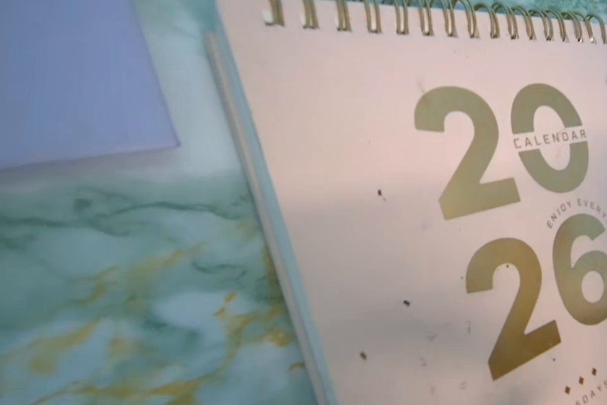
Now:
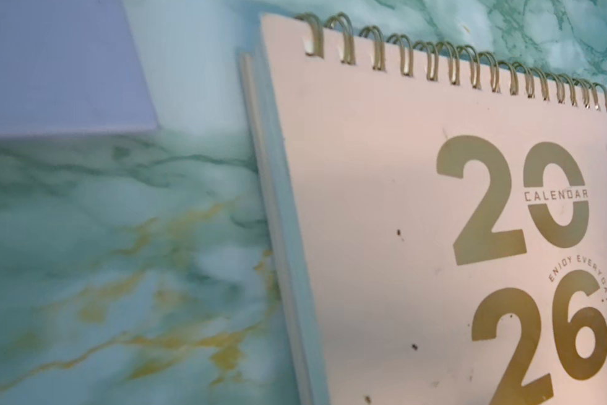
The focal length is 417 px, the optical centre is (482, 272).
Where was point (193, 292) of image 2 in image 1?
[149, 340]
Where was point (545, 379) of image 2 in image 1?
moved
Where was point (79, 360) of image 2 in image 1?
out of view
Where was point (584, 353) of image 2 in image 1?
moved
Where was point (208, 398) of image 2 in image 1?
out of view
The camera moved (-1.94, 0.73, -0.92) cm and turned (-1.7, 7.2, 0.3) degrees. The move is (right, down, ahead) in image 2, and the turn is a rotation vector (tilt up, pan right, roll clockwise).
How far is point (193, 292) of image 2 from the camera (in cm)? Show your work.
Same point in image 1: (149, 340)
Lens distortion: small
With the camera's turn undone = (149, 340) rotated by (1.7, -7.2, -0.3) degrees = (55, 337)
Shift in x = 55 - 193 = -138 px
Pixels from centre = 55 - 482 = -427 px
Depth = (focal length * move right - pixels from centre * move ahead) / shift = (417 * (-1.94) - (-427) * (-0.92)) / (-138) = (-808.98 - 392.84) / (-138) = -1201.82 / (-138) = 8.7 cm
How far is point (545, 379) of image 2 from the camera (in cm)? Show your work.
Same point in image 1: it moved, so can't triangulate
Depth by eye ~ 14.1 cm
